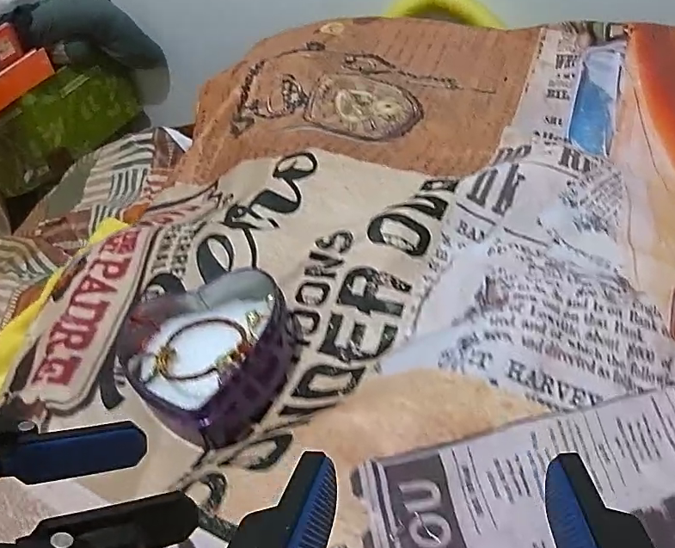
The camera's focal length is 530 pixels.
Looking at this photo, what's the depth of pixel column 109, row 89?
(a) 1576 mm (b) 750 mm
a
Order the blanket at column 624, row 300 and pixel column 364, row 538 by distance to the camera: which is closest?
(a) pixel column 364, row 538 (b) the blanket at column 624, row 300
a
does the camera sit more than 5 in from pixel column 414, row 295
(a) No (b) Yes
b
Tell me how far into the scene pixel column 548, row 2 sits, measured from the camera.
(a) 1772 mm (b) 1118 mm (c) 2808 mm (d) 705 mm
b
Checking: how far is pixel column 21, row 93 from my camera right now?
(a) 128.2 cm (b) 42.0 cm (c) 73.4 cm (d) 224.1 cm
a
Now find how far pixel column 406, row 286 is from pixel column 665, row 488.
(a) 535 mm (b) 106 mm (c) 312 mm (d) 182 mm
d
